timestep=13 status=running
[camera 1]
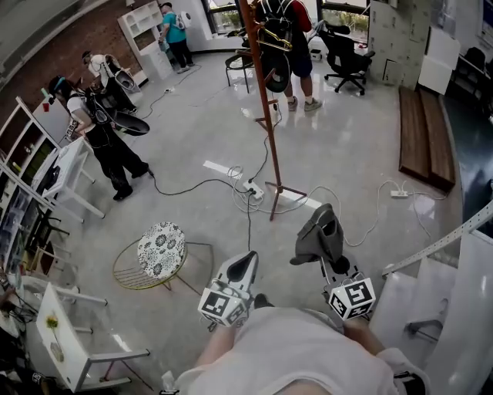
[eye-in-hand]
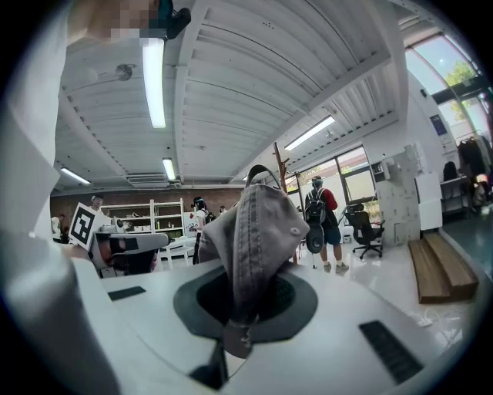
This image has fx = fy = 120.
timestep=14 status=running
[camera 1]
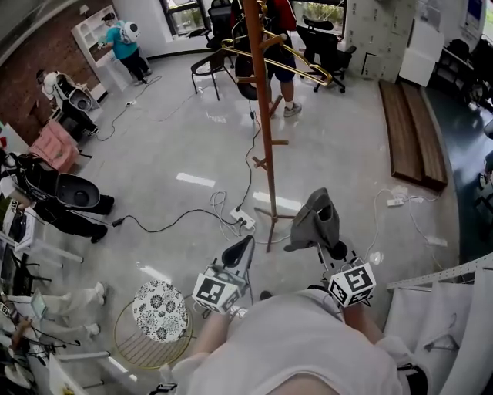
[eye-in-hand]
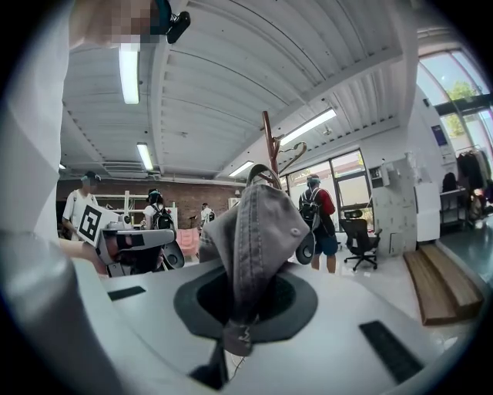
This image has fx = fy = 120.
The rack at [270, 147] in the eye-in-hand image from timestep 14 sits 0.55 metres from the camera.
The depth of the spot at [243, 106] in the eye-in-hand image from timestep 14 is 1.69 metres.
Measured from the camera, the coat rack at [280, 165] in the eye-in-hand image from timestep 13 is 0.89 metres away.
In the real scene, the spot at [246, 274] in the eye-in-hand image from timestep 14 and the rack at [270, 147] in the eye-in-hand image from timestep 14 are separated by 0.58 metres, point to point.
